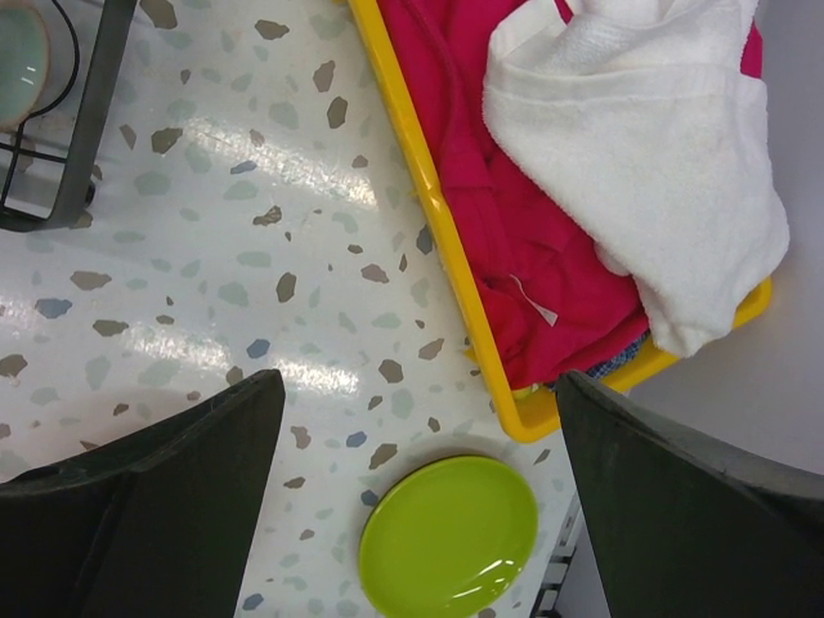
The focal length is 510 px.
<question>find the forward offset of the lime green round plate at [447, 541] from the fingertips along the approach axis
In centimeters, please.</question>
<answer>4.0 centimeters.</answer>
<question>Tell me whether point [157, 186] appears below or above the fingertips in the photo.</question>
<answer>Above.</answer>
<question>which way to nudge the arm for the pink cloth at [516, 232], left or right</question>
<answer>Right.</answer>
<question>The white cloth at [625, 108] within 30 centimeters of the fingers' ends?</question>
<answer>Yes.</answer>
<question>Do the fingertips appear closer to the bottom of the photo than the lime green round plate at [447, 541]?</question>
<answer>No.</answer>
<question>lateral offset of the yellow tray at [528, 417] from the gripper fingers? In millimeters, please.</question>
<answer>Right: 77 millimeters.</answer>
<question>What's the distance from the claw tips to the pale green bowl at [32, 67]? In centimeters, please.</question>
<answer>27.3 centimeters.</answer>
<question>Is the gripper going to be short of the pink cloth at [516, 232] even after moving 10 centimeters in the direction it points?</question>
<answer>Yes.</answer>
